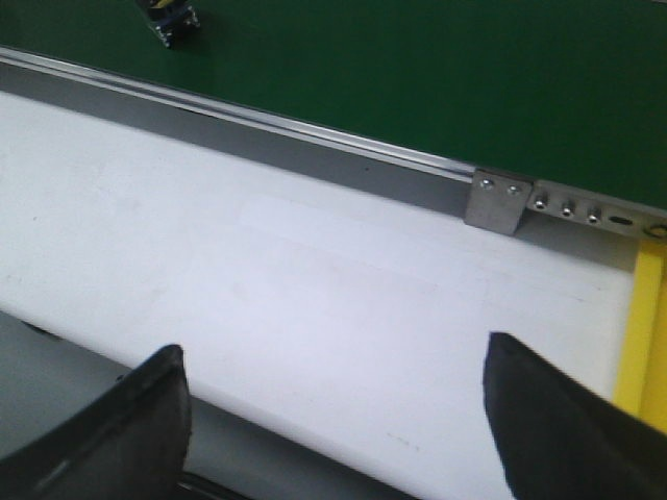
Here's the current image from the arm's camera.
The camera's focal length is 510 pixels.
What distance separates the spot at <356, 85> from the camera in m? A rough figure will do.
Approx. 0.34 metres
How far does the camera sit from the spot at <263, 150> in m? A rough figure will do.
Approx. 0.41 metres
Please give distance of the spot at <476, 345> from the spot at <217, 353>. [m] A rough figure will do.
Approx. 0.17 metres
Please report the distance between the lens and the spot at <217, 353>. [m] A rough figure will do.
Approx. 0.35 metres
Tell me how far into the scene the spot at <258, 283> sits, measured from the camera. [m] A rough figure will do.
Approx. 0.36 metres
